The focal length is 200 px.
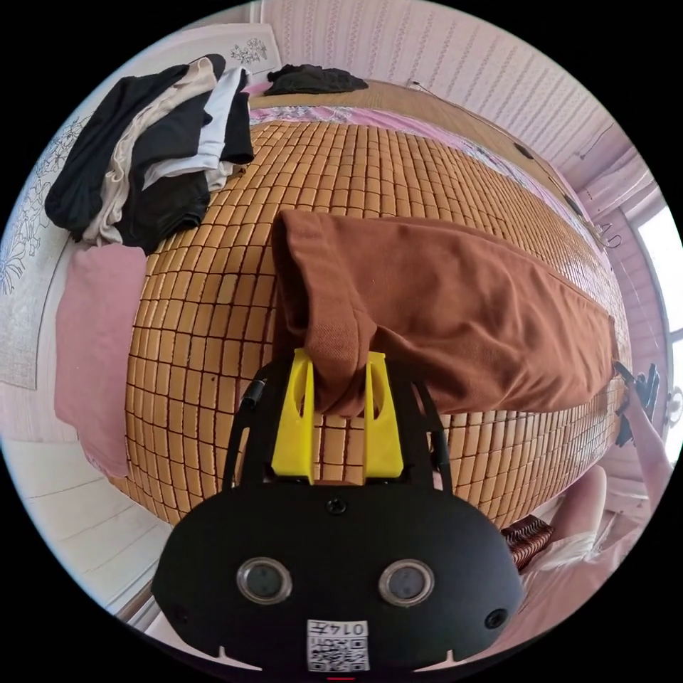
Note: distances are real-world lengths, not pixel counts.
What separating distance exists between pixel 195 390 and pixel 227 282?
0.484ft

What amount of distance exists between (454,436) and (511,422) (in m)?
0.118

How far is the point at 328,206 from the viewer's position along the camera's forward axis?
10.63 inches

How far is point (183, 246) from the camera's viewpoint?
0.235m

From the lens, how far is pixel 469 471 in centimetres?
22.4

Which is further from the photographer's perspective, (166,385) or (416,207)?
(416,207)

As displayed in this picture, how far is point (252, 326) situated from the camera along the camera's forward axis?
22.9 centimetres

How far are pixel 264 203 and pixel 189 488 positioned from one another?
44.6 centimetres

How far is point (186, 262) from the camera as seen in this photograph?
230mm

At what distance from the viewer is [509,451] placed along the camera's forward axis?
232 millimetres

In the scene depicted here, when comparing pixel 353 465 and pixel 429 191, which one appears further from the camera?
pixel 429 191

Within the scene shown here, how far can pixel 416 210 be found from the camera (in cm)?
28.3

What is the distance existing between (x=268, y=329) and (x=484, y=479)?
14.96 inches

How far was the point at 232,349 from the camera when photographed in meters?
0.222

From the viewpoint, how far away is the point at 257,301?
23.4cm

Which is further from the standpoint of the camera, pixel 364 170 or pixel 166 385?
pixel 364 170

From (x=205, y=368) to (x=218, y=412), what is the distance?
5.7cm

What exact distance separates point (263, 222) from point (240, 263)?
78mm

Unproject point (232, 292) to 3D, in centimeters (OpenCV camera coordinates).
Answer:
(-14.6, -7.4, 23.3)

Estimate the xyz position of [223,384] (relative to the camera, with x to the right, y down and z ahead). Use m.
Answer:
(-0.146, 0.043, 0.215)

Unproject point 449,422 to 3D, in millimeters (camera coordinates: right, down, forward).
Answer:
(137, 95, 230)
